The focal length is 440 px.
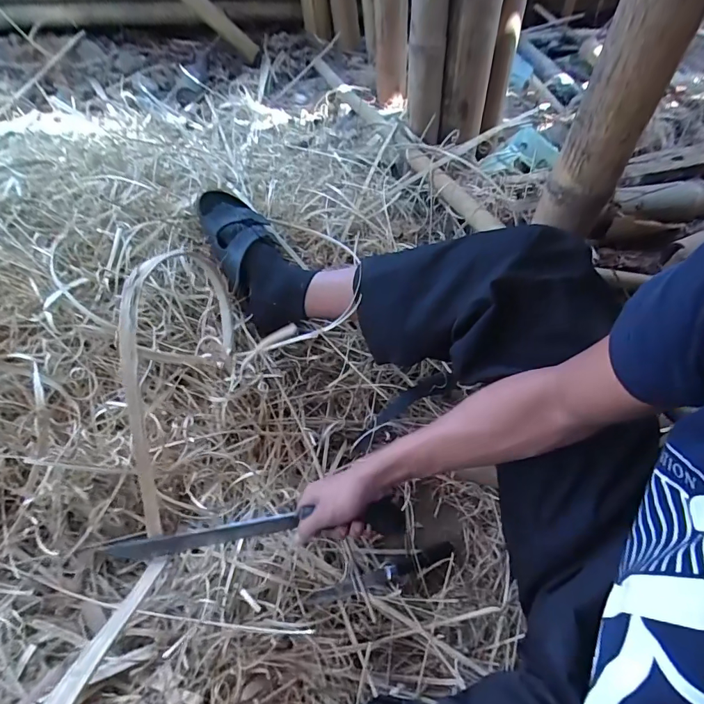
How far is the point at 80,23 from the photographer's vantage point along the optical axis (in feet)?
4.435

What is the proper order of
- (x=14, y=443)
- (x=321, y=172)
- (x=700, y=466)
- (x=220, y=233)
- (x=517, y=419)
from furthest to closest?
(x=321, y=172) > (x=220, y=233) > (x=14, y=443) > (x=517, y=419) > (x=700, y=466)

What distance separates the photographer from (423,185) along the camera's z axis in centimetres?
97.2

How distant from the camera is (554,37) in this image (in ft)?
5.757

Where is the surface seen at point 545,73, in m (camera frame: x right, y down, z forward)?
(0.665, -0.957, 1.498)

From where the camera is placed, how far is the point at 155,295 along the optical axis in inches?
26.72

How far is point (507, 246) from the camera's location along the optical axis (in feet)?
1.581

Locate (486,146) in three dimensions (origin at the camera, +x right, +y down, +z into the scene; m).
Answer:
(0.312, -0.477, 1.011)

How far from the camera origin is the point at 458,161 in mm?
939

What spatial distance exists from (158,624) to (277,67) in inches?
58.53

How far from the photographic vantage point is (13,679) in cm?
45.9

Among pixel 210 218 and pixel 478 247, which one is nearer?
pixel 478 247

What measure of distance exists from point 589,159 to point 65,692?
828mm

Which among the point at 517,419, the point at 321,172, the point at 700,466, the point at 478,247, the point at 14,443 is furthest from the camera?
the point at 321,172

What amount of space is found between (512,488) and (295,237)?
1.819ft

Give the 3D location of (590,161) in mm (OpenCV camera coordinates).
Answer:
(357, -284, 651)

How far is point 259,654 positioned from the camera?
1.679ft

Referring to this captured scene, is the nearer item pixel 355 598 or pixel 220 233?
pixel 355 598

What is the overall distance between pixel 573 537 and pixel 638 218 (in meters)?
0.807

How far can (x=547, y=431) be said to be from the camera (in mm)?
411

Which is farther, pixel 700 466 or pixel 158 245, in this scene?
pixel 158 245

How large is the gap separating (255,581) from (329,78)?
4.544 feet

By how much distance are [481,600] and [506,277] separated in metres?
0.436
